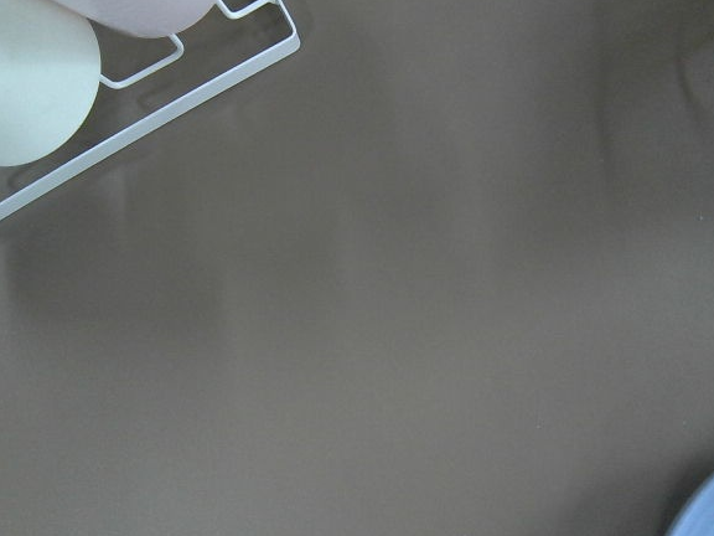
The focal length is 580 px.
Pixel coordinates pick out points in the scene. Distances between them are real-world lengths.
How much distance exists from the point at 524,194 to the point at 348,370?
0.13 meters

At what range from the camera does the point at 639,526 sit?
11.31 inches

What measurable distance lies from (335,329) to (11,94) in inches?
7.03

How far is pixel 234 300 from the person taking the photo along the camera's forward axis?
311 mm

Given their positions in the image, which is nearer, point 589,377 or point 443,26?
point 589,377

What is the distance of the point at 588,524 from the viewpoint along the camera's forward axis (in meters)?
0.29

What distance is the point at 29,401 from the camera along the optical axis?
1.025ft

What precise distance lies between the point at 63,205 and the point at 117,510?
0.552 feet

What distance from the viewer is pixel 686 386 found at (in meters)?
0.29

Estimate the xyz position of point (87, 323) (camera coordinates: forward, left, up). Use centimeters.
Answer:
(31.4, 14.7, -3.0)

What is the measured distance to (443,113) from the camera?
0.31 metres

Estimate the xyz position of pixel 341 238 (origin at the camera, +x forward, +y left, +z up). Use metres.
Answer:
(0.310, 0.008, 0.016)

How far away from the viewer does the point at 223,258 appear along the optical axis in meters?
0.31

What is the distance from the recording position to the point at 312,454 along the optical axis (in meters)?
0.30

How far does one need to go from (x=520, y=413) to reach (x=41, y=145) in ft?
0.84

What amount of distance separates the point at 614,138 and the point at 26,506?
37.0cm

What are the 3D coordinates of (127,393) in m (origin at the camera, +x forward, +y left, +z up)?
(0.310, 0.124, -0.068)

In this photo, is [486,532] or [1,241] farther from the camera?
[1,241]

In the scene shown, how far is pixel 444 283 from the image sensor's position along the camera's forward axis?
0.30m

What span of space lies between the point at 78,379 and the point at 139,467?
2.28 inches
